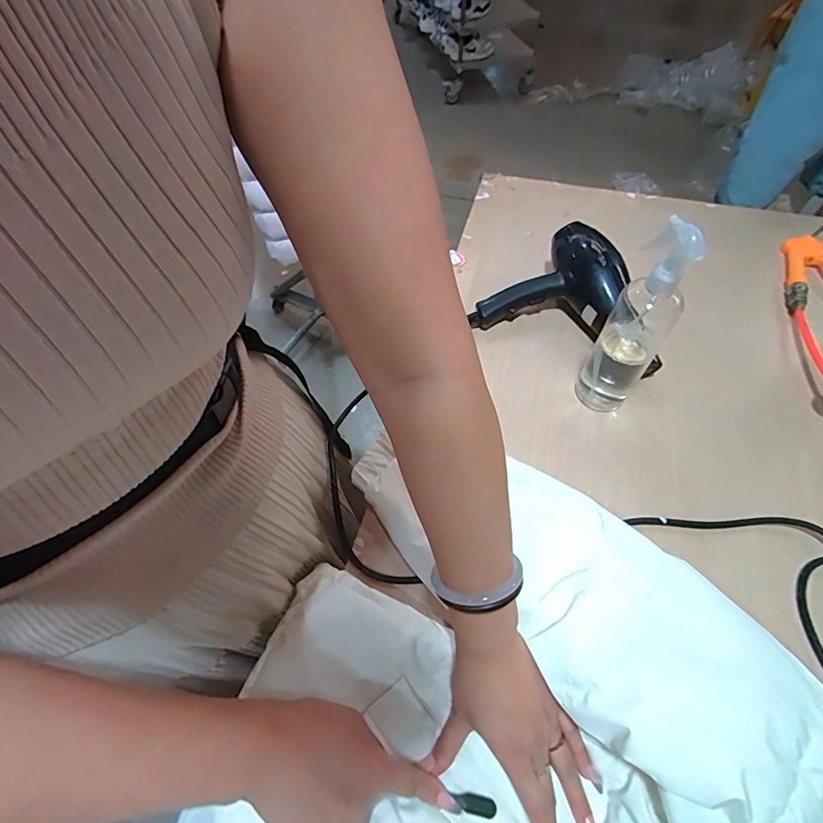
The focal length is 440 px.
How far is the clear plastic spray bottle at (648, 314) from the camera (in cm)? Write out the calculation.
Edge pixels: (696, 225), (588, 407)
Actual size ≈ 24.0 cm
Apparent size = √((696 − 588)² + (407 − 225)²) = 212 px
Distance = focal length × actual size / apparent size = 440 × 24.0 / 212 = 49.8 cm
